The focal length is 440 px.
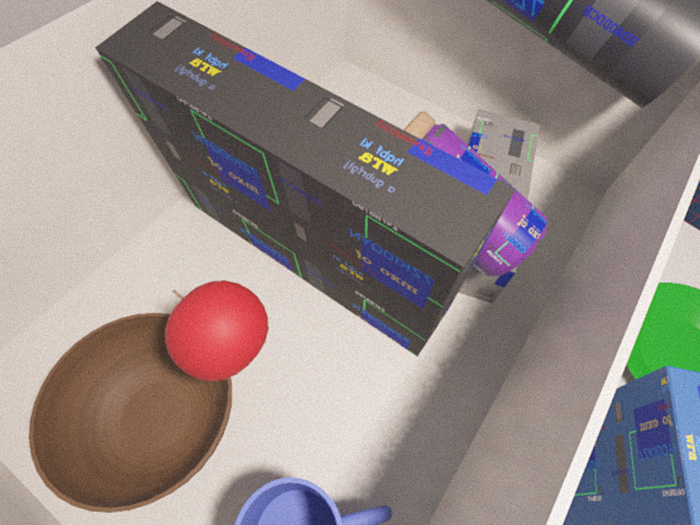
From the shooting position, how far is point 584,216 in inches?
20.14

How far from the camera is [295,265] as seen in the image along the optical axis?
42.7 cm

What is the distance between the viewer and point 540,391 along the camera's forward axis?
27.8 centimetres

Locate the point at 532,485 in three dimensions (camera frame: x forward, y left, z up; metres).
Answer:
(0.199, -0.082, -0.100)

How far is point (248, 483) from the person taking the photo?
359mm

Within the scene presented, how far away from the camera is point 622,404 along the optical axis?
24.5 centimetres

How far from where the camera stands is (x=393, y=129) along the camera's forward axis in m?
0.271

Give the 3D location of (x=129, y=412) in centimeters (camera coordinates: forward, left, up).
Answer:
(37.8, 18.9, -12.9)

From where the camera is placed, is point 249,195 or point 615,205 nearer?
point 249,195

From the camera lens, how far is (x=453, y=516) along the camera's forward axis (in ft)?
0.961

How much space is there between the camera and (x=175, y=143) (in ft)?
1.192

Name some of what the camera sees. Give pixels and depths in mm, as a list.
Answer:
- box [308, 173]: 258 mm
- mug [302, 506]: 349 mm
- bowl [124, 419]: 376 mm

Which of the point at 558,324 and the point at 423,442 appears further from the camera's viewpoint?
the point at 423,442

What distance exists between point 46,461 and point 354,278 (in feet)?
0.852

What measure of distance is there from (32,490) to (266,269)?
0.262 m

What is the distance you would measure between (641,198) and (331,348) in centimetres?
28.4

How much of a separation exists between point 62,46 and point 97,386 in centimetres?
26.5
